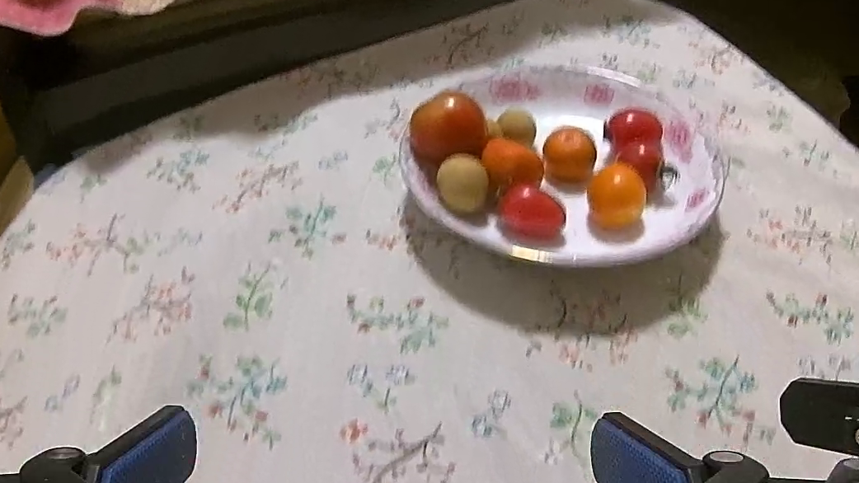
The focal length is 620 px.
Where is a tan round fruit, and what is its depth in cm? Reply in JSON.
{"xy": [461, 178], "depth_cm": 31.8}
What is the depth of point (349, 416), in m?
0.27
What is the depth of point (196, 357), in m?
0.28
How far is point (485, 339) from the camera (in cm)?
28.8
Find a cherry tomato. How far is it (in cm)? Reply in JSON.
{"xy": [529, 212], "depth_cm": 30.7}
